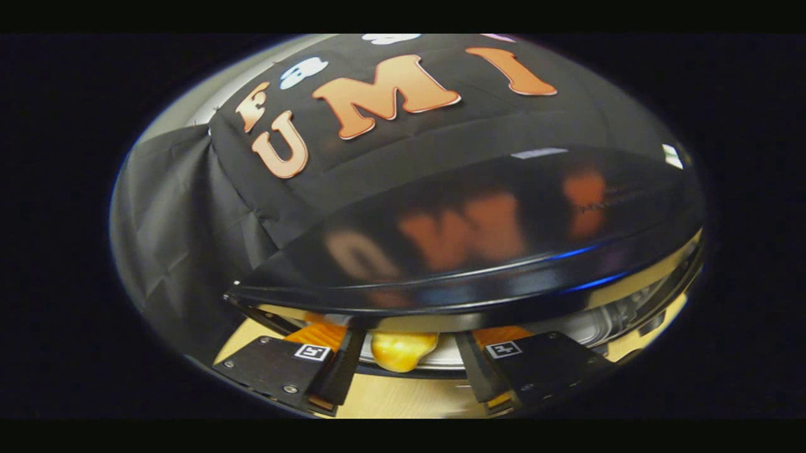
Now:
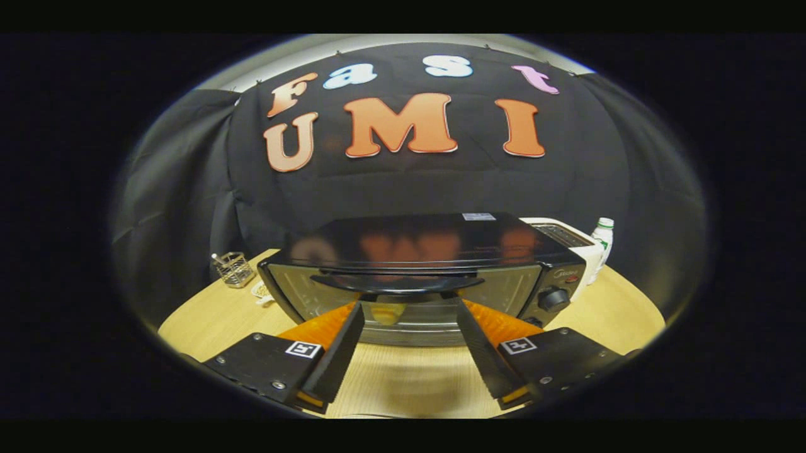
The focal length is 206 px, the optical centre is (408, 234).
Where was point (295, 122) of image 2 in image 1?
[273, 127]
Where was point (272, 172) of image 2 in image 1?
[280, 180]
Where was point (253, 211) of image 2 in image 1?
[278, 227]
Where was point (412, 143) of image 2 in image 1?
[407, 104]
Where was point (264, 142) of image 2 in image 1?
[257, 155]
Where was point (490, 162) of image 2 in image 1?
[507, 105]
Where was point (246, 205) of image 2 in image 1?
[273, 221]
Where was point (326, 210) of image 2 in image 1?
[347, 204]
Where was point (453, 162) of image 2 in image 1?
[466, 113]
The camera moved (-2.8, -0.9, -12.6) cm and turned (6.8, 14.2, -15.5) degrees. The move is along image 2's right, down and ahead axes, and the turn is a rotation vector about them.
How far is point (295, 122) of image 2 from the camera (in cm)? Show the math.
Same point in image 1: (273, 127)
Lens distortion: too large to triangulate
Estimated depth ≈ 63.1 cm
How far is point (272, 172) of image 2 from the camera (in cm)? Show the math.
Same point in image 1: (280, 180)
Lens distortion: too large to triangulate
Estimated depth ≈ 74.7 cm
